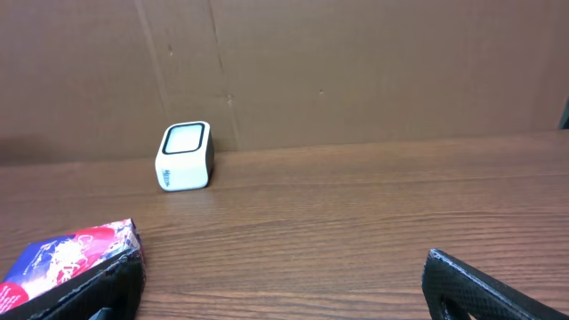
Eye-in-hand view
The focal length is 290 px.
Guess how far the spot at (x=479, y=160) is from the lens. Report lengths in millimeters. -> Roughly 507 millimeters.
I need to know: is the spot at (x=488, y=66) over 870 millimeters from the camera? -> Nope.
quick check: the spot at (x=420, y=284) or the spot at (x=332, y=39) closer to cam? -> The spot at (x=420, y=284).
